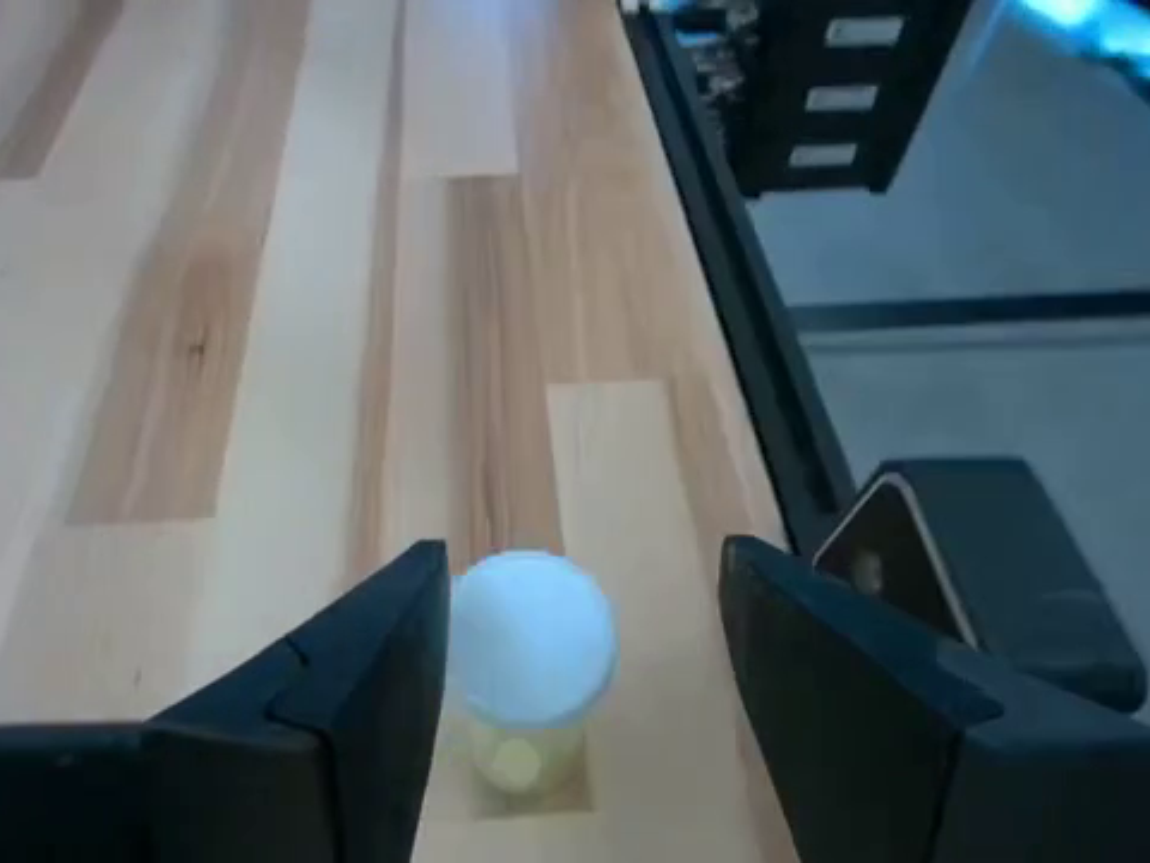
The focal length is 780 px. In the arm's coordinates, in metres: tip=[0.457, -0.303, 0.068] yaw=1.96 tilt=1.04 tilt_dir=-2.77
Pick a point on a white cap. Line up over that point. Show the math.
White cap: pixel (535, 631)
Going straight down, the gripper lands at: (580, 596)
Gap right in the picture ~ -0.007 m
Gap up in the picture ~ -0.006 m
Picture right, in the arm's axes = (cos(yaw), sin(yaw)) = (cos(1.96), sin(1.96)) = (-0.379, 0.925)
Picture up, in the arm's axes = (-sin(yaw), cos(yaw)) = (-0.925, -0.379)
Move = gap right * picture right + gap up * picture up = -0.007 * (-0.379, 0.925) + (-0.006) * (-0.925, -0.379) = (0.008, -0.004) m
Target = tip + move = (0.457, -0.303) + (0.008, -0.004) = (0.465, -0.307) m
Distance to move = sqrt(0.008**2 + (-0.004)**2) = 0.009 m
Lined up to begin with (within 0.02 m)? 0.009 < 0.02, so yes
